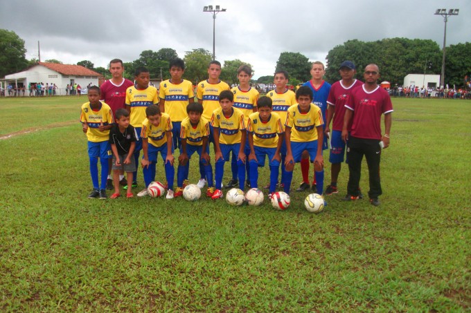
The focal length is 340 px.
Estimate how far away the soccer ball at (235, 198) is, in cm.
489.5
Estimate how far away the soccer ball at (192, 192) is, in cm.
509.8
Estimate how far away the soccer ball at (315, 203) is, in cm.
460.9
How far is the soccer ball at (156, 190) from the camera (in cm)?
525.4
